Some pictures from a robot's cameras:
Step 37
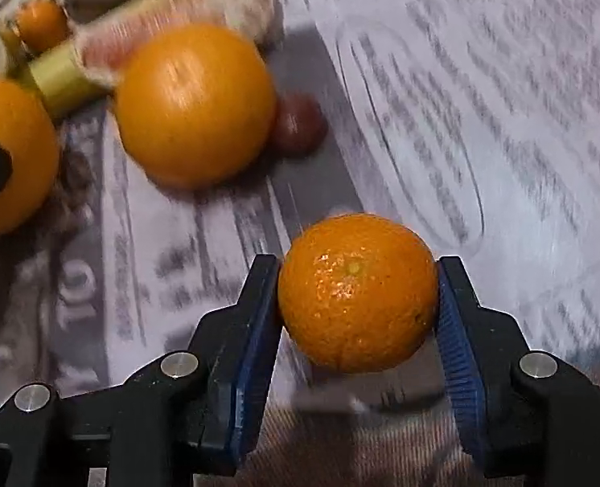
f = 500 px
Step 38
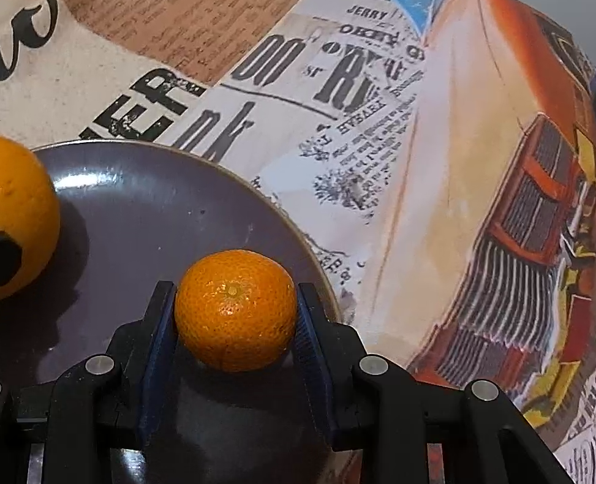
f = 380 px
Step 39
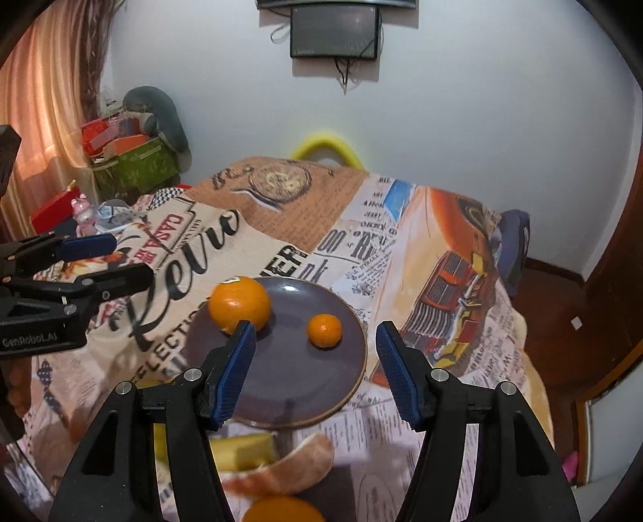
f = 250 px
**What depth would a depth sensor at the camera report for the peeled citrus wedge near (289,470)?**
14.4 cm

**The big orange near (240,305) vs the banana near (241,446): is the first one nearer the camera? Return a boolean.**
false

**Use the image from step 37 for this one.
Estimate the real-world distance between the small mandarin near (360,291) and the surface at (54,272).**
13.6 cm

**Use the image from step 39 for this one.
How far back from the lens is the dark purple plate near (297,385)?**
22.6 cm

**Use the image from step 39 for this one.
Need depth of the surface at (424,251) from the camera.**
35.7 cm

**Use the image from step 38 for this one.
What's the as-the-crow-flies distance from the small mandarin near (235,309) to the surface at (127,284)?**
6.5 cm

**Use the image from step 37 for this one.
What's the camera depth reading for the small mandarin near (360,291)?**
10.0 cm

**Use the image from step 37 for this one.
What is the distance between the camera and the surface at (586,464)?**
5.5 cm

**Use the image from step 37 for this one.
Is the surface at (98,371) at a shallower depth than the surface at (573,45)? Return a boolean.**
true

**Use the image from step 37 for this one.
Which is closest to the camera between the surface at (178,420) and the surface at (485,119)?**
the surface at (178,420)

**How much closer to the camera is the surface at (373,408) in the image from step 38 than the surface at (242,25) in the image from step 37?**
14.1 cm

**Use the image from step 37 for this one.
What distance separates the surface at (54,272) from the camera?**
18.1 cm

